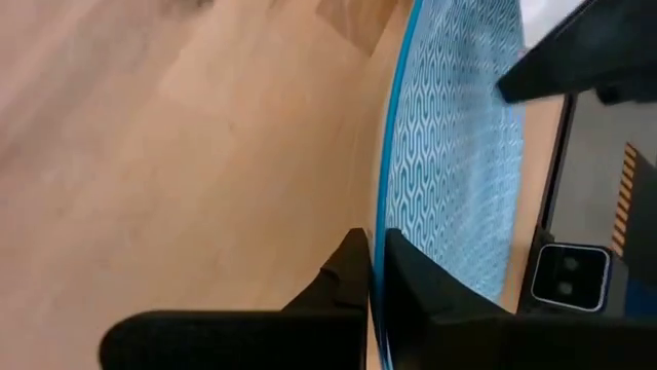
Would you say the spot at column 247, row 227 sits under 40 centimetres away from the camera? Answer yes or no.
yes

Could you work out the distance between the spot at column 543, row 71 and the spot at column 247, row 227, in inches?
5.8 inches

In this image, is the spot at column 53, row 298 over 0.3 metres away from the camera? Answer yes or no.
no

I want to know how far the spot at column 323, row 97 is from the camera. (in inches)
7.4 inches

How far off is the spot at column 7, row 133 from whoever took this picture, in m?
0.124 metres

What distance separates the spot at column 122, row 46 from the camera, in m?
0.144 metres

